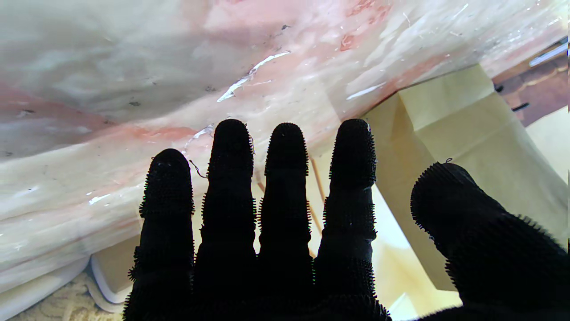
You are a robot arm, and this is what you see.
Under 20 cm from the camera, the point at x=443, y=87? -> nope
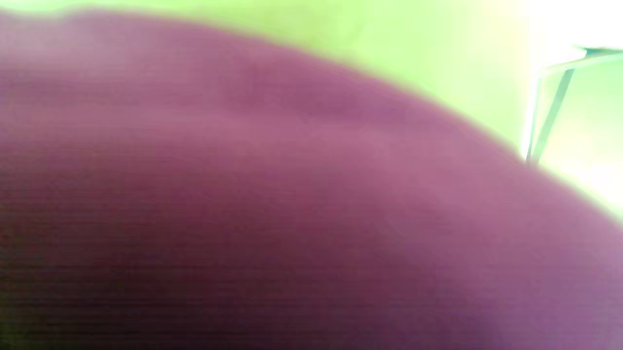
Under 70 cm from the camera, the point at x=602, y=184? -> yep
